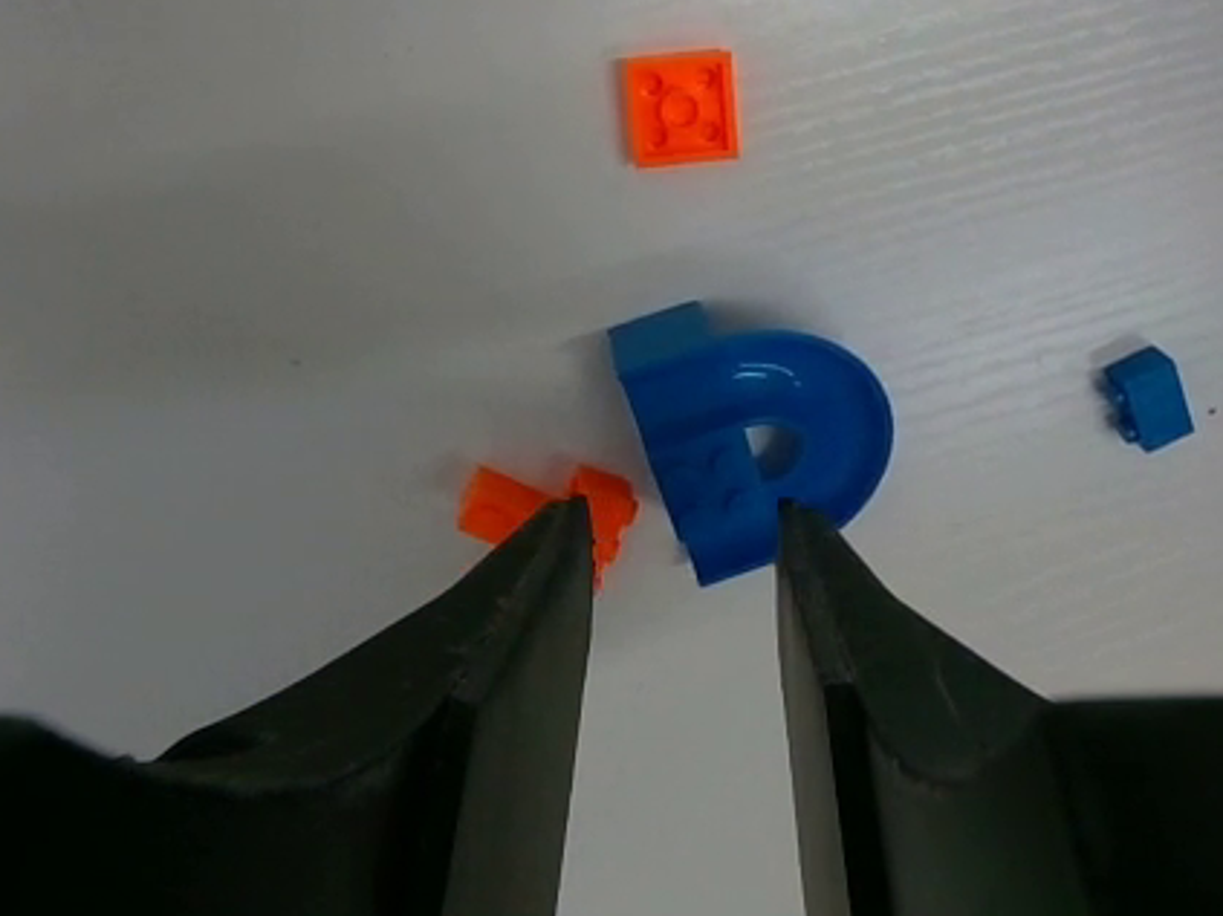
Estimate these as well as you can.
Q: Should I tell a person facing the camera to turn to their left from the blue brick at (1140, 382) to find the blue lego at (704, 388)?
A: No.
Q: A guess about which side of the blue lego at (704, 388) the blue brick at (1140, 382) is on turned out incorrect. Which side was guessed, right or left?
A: Left.
